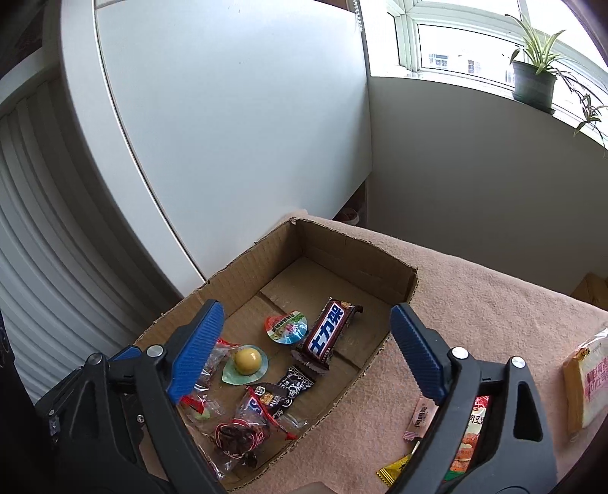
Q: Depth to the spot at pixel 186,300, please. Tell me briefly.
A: Depth: 212 mm.
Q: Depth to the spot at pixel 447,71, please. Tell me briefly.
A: Depth: 847 mm.
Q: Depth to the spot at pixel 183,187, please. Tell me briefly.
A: Depth: 240 mm.
